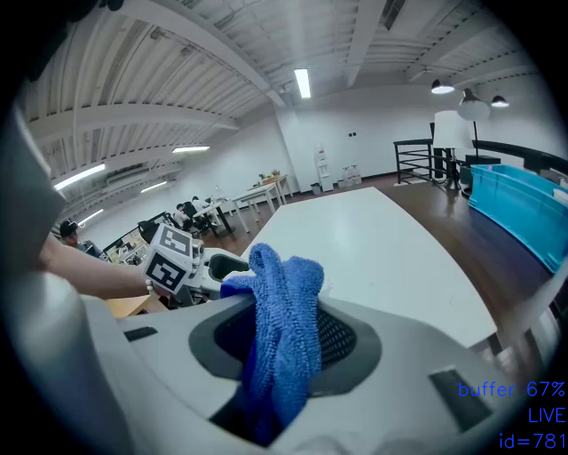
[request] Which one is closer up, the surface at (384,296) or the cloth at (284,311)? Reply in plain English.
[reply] The cloth at (284,311) is in front.
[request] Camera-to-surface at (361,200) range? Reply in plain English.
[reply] Its depth is about 0.58m.
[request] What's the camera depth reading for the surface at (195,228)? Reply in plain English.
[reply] The surface at (195,228) sits about 3.90m away.
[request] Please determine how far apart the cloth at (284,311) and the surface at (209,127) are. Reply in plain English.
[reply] About 4.52m apart.
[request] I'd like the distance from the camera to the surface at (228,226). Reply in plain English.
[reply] 3.23m from the camera.
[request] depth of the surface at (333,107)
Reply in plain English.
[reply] Maybe 2.82m.
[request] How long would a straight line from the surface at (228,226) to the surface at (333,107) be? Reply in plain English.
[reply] 4.22m
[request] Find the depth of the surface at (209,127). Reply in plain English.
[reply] 2.95m.
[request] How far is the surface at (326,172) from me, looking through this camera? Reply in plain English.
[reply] Estimated at 3.50m.
